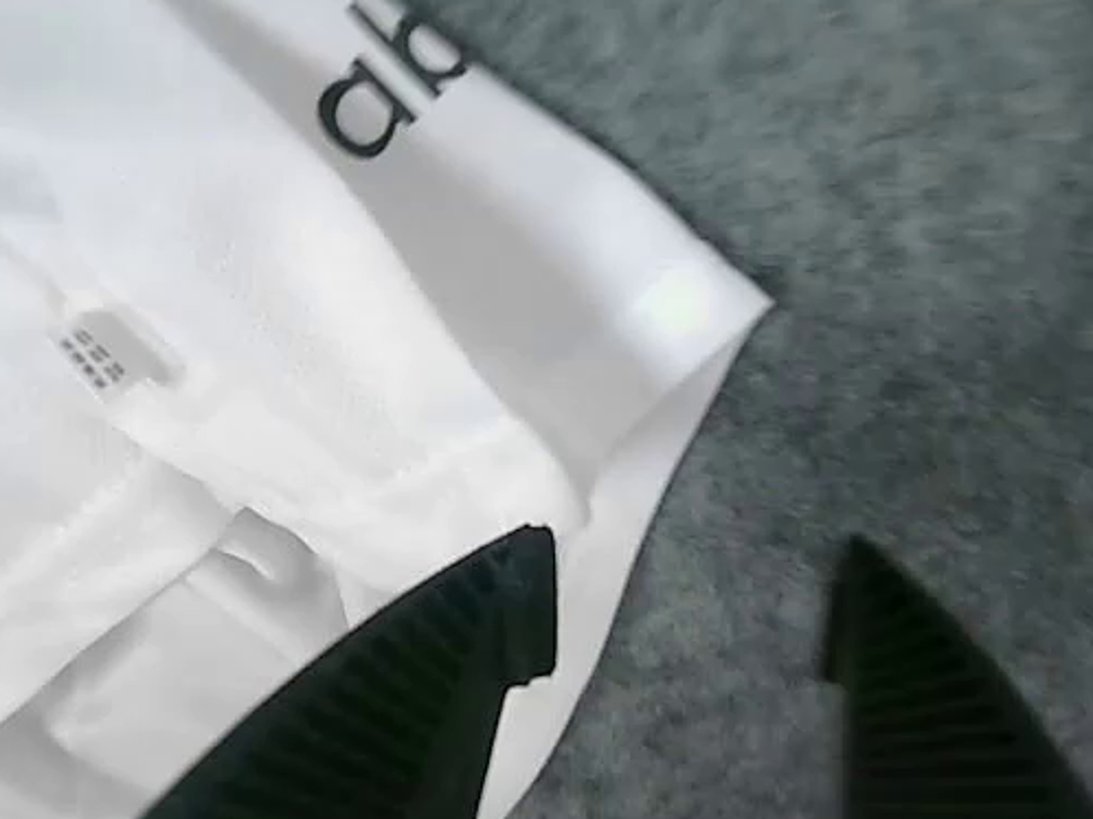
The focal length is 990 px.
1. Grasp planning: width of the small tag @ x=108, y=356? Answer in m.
0.015
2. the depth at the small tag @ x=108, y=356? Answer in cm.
17.1
